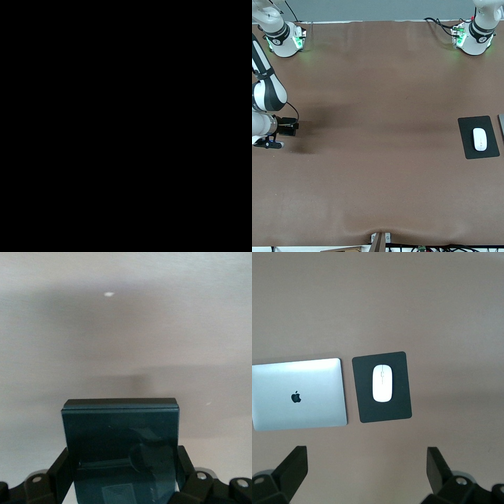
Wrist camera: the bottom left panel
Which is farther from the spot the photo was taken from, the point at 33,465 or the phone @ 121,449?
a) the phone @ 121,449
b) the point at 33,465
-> b
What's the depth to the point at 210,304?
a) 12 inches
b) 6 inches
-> b
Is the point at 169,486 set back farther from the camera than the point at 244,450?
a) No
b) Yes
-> a
